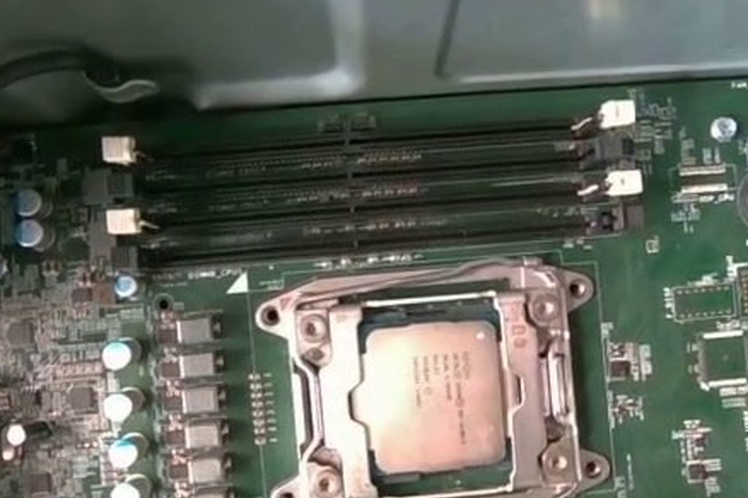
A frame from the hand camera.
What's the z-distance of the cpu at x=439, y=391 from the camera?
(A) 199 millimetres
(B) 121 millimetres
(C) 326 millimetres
(A)
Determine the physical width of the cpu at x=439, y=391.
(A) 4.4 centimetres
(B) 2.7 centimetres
(A)
